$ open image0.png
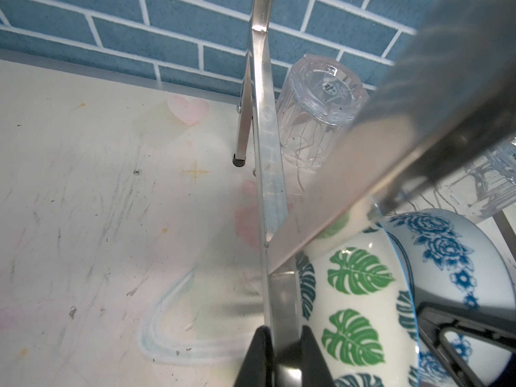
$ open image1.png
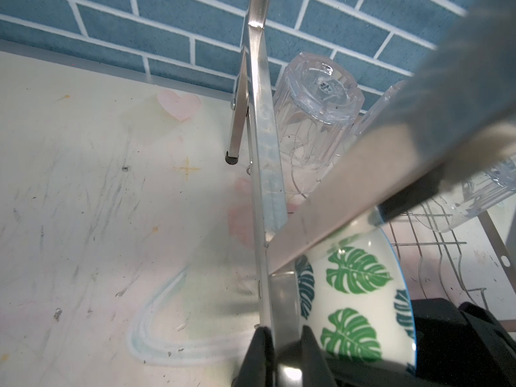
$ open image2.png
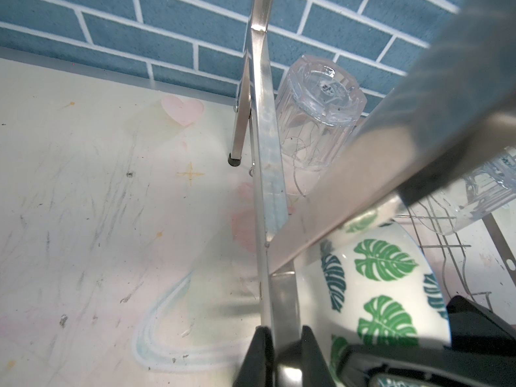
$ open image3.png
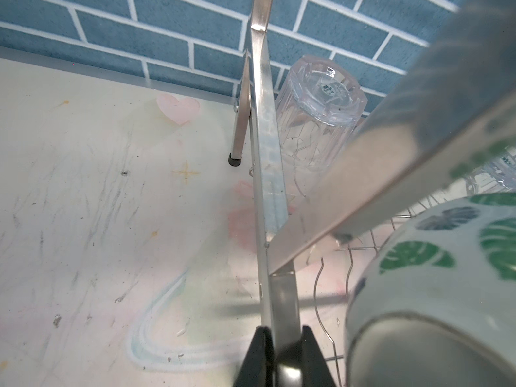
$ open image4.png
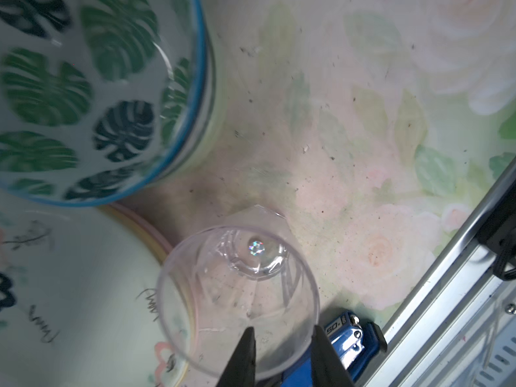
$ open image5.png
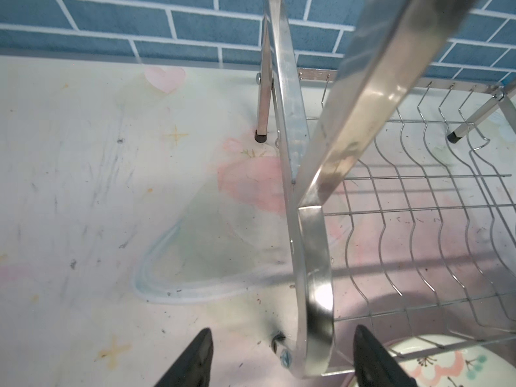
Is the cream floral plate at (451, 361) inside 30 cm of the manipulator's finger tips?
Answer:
Yes
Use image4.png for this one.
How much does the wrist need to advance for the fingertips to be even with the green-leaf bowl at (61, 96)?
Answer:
Around 8.0 cm
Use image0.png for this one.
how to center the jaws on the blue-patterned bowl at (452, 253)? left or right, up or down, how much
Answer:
Right 9.6 cm; up 1.3 cm
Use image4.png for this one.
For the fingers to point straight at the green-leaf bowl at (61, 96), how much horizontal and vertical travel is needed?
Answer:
Left 12.4 cm; up 8.5 cm
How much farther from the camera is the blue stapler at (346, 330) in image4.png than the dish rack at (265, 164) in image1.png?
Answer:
9.3 cm
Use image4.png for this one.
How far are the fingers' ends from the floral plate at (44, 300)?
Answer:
Around 22.0 cm
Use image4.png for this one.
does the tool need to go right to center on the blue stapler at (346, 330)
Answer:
Yes
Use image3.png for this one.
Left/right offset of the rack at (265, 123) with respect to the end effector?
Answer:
Left 0.7 cm
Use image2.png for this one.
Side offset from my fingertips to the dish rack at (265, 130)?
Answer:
Left 0.6 cm
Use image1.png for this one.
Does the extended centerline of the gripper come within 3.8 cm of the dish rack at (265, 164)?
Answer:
No
